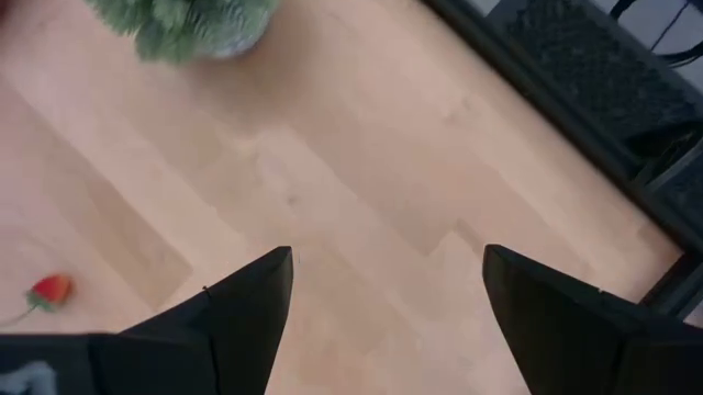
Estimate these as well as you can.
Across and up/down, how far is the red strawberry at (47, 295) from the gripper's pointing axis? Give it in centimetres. Left by 26.2 cm; down by 11.9 cm.
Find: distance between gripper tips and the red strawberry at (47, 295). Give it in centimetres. 32.4 cm.
